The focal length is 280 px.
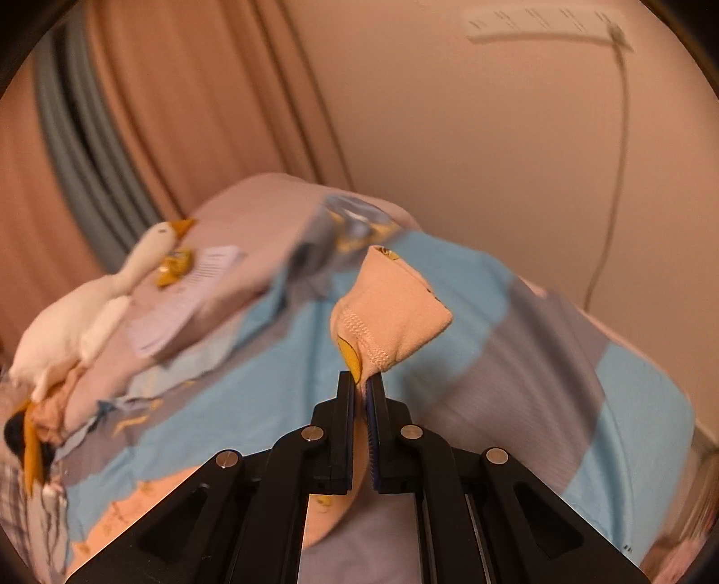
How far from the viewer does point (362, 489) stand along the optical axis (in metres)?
0.21

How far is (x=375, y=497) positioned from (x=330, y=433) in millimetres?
191

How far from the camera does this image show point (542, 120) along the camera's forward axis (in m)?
0.45

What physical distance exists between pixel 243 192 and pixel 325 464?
3.391 feet

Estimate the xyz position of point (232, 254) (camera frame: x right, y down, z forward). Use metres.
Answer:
(-0.256, -0.079, 0.517)

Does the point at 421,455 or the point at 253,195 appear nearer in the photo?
the point at 421,455

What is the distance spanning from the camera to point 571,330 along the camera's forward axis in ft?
0.75

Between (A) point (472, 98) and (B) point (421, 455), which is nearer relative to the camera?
(B) point (421, 455)

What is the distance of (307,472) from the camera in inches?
2.53

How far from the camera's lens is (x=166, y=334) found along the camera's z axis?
0.42 meters

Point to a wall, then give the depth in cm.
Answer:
[493,156], 65.2 cm

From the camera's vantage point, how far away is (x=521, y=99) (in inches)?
18.07

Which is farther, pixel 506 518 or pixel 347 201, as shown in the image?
pixel 347 201

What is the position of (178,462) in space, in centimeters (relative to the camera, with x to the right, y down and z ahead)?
(-25.6, 23.5, 27.5)

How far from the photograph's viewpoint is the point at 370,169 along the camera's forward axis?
119.0cm

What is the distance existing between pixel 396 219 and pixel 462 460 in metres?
0.54

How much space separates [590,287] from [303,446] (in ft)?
2.69

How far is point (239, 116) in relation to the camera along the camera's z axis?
971 mm
